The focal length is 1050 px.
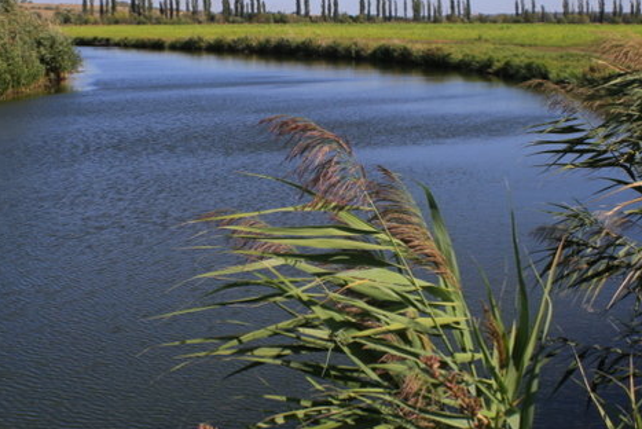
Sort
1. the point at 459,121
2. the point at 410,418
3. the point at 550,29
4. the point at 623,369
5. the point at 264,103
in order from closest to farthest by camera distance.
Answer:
1. the point at 410,418
2. the point at 623,369
3. the point at 459,121
4. the point at 264,103
5. the point at 550,29

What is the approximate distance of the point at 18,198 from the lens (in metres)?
14.6

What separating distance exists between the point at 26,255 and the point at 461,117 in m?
15.6

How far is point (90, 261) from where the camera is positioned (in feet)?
35.8

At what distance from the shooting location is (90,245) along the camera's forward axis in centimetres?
1169

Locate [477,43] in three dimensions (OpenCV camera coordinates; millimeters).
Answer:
(7858, -8603, 52622)

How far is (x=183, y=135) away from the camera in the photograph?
21.9 meters

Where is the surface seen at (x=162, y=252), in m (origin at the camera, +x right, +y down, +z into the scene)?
(-1.69, 0.40, 11.23)

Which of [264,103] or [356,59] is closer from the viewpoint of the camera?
[264,103]

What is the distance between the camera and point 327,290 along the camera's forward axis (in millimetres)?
3787

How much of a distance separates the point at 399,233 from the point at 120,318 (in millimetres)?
5783

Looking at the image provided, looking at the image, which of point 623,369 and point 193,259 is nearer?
point 623,369

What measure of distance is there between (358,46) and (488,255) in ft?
145

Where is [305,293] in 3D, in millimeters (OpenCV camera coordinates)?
(-56, 287, 3841)

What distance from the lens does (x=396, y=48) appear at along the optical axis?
4985 centimetres

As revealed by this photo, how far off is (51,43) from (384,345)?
108 feet

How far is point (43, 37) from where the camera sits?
34.2 meters

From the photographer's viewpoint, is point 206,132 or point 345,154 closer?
point 345,154

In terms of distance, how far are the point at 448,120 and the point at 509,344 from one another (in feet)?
70.8

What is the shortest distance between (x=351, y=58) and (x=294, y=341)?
50269 mm

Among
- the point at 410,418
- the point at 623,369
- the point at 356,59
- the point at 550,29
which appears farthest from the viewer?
the point at 550,29

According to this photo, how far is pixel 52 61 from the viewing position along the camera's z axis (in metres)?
34.5

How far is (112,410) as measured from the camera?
7052mm
